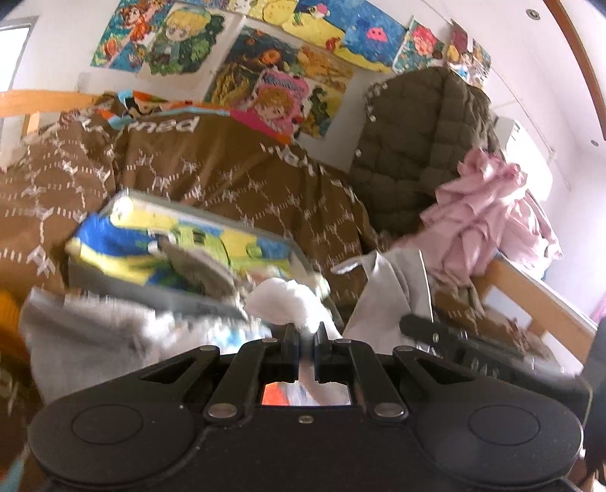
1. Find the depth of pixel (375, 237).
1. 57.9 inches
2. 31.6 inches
2. 31.6 inches
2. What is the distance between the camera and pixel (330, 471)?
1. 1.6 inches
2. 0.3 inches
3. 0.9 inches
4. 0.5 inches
1. 1.6 inches
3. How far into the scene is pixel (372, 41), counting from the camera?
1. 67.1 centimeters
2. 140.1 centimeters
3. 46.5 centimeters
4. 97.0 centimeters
4. 97.0 centimeters
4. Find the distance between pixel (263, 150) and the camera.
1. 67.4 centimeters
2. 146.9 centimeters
1. 67.4 centimeters
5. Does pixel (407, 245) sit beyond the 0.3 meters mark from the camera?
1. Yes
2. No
1. Yes
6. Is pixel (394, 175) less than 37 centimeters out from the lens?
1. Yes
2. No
2. No
